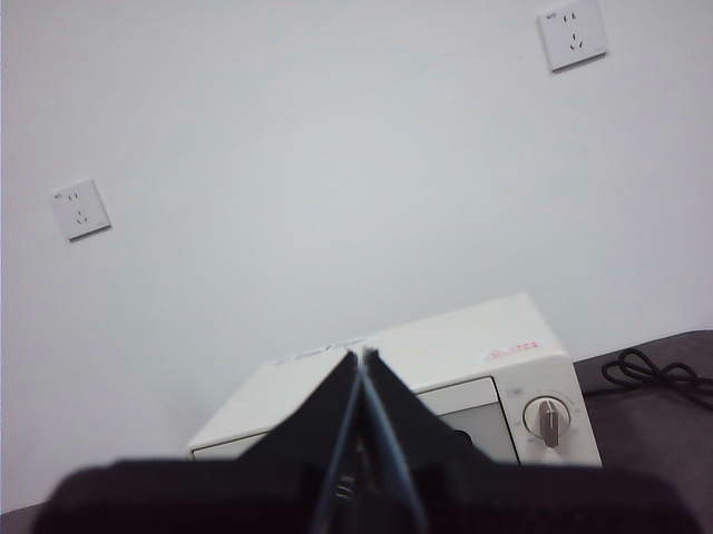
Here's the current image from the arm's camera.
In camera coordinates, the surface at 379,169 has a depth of 82.4cm.
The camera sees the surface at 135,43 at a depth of 83.6cm.
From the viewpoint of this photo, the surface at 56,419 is 94.8cm away.
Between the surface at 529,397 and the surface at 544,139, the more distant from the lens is the surface at 544,139.
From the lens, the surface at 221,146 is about 84.5cm away.
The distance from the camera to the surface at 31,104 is 87.3cm.
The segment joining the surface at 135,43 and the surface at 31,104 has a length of 21.9cm.
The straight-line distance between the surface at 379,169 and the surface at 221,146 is 26.9cm.
